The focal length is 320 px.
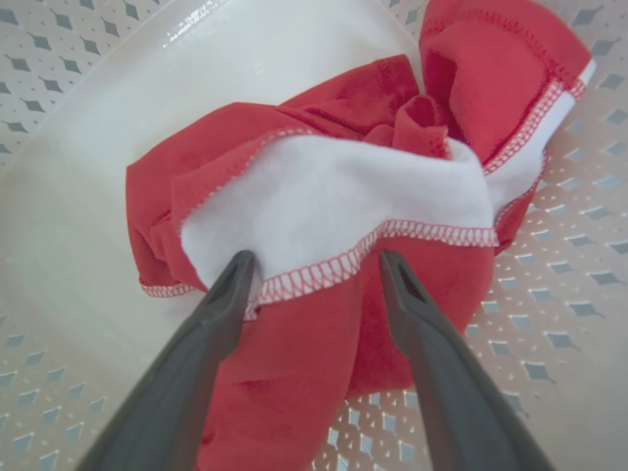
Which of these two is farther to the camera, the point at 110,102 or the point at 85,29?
the point at 110,102

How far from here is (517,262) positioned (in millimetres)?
124

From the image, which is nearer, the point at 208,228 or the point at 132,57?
the point at 208,228

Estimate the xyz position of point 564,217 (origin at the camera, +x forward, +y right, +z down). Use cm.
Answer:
(11.8, 9.7, -0.7)

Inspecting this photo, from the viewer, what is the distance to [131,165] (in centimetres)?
16.4

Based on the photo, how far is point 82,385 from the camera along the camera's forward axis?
163 millimetres

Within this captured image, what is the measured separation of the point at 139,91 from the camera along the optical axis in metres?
0.172

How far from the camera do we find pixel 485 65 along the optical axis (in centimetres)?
10.3

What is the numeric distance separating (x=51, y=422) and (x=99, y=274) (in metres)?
0.076

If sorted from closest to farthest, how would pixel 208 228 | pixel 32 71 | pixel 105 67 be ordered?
pixel 208 228, pixel 32 71, pixel 105 67

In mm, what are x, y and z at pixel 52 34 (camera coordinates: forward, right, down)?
(130, -110, -85)

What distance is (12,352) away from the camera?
14.7cm

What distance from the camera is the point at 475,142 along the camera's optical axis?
10.8cm

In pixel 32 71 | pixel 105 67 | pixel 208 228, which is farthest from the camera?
pixel 105 67

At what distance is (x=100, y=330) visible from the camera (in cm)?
17.8

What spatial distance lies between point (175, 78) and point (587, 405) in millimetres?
222

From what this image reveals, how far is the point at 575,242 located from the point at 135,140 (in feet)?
0.689

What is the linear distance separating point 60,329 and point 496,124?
232 millimetres

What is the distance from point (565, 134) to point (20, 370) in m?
0.268

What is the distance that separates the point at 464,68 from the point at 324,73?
96mm

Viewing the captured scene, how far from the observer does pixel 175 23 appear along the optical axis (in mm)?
170

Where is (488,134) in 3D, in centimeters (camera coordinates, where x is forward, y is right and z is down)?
(10.7, 5.9, -3.4)

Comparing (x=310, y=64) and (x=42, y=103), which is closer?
(x=42, y=103)
